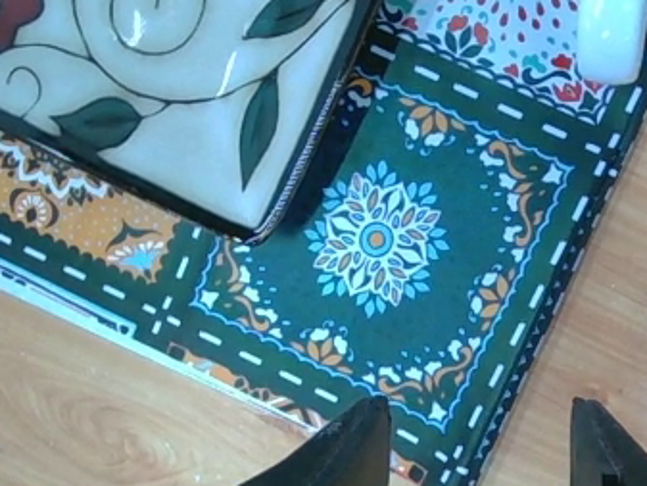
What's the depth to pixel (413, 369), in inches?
That's 11.4 inches.
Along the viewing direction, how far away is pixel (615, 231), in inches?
That's 10.6 inches.
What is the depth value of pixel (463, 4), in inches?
I'd say 10.9 inches.
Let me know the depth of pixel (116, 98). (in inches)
Around 12.0 inches.
